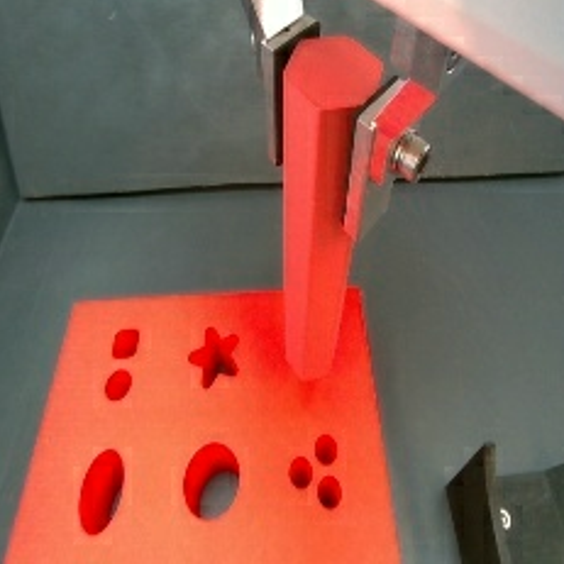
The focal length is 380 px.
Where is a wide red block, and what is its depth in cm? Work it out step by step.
Pixel: (211, 391)
Opposite edges: (42, 427), (379, 427)
Apparent span = 379 - 42 = 337 px
Actual span: about 22.7 cm
Depth = focal length * actual span / apparent span = 380 * 22.7 / 337 = 25.6 cm
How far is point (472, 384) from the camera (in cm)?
32.7
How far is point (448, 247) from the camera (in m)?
0.399
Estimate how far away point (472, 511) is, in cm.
24.7
